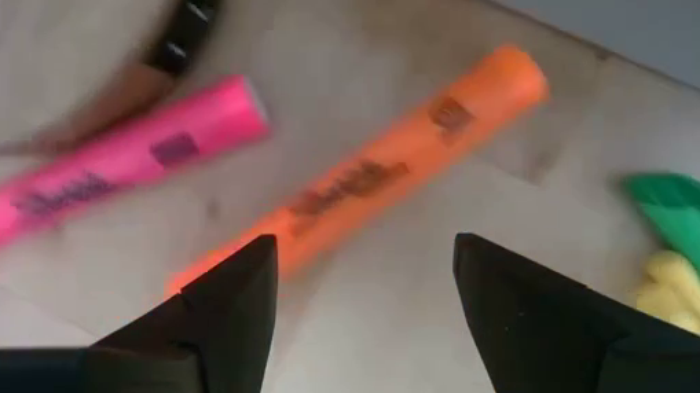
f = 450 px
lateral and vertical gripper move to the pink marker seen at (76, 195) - left by 82 mm and up by 4 mm
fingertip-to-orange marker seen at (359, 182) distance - 21 mm
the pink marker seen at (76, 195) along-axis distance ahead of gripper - 23 mm
